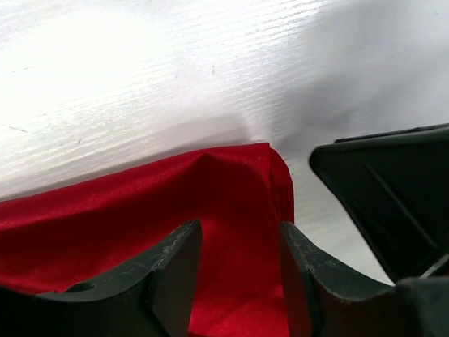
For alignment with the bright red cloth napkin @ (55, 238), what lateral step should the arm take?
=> 115 millimeters to the left
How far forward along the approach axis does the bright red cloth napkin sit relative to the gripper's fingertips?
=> Around 19 millimeters
